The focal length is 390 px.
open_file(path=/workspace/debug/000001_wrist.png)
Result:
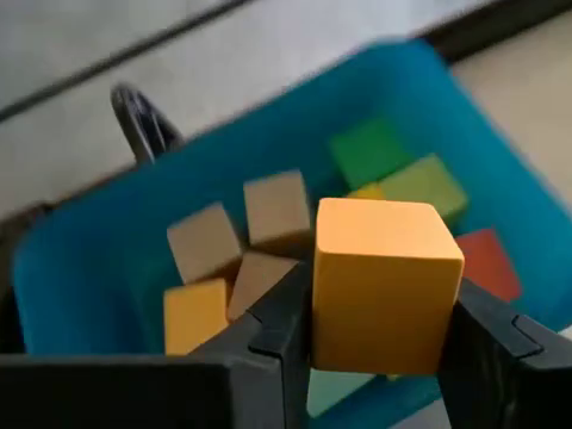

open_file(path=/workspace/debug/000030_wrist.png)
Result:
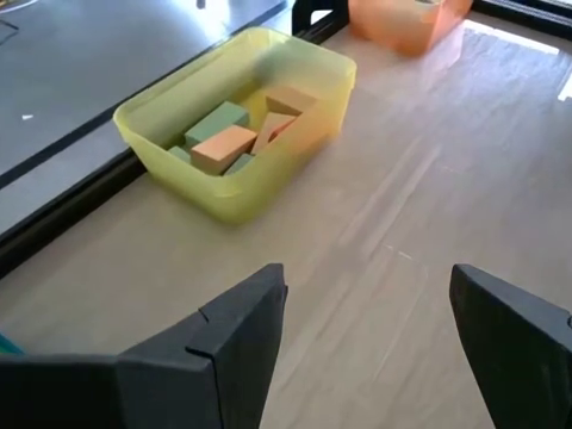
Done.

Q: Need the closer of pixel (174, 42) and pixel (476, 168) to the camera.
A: Pixel (476, 168).
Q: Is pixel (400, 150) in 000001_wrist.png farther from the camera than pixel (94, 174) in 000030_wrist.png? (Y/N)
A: N.
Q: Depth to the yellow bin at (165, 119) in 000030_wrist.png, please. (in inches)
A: 13.9 inches.
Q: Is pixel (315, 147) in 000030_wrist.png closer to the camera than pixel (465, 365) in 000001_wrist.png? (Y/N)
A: N.
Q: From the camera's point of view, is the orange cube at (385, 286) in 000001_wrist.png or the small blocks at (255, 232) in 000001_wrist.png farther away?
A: The small blocks.
